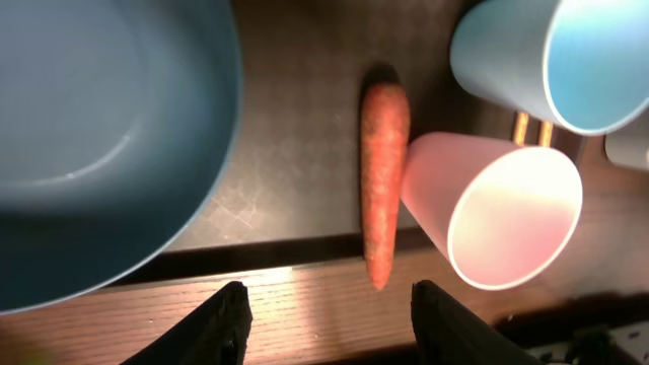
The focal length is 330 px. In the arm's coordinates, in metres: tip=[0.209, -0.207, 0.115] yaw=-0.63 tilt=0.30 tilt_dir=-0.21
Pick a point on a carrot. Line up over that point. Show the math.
Carrot: pixel (383, 112)
Where the gripper would land: (271, 173)
Offset right in the picture ≈ 0.062 m
Offset up in the picture ≈ 0.040 m
Picture right, in the arm's axes = (cos(yaw), sin(yaw)) = (cos(-0.63), sin(-0.63)) = (0.808, -0.589)
Picture up, in the arm's axes = (-sin(yaw), cos(yaw)) = (0.589, 0.808)
Move = offset right * picture right + offset up * picture up = 0.062 * (0.808, -0.589) + 0.040 * (0.589, 0.808) = (0.074, -0.004) m
Goal = tip + move = (0.209, -0.207) + (0.074, -0.004) = (0.283, -0.211) m
Length of the move = sqrt(0.074^2 + (-0.004)^2) = 0.074 m
Lined up before the move (within 0.02 m)? 0.074 >= 0.02, so no
